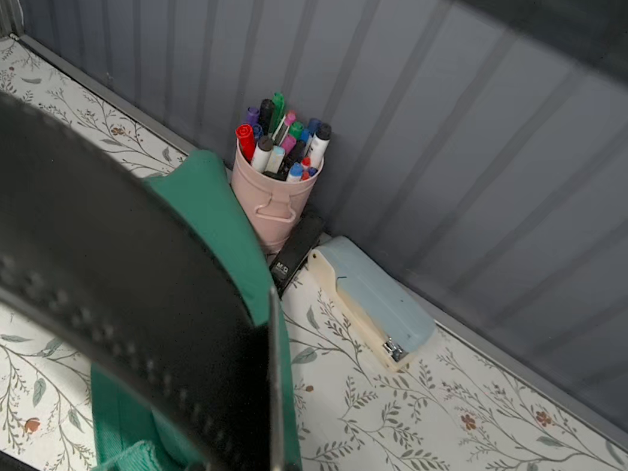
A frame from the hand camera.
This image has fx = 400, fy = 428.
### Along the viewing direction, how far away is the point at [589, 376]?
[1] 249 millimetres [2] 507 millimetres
[2]

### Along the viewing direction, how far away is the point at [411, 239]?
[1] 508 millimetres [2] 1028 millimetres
[1]

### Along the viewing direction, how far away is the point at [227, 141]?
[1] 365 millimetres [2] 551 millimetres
[2]

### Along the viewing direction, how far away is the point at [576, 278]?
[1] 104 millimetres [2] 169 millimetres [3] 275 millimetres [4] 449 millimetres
[4]

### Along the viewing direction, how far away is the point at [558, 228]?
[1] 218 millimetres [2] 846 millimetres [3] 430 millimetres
[3]

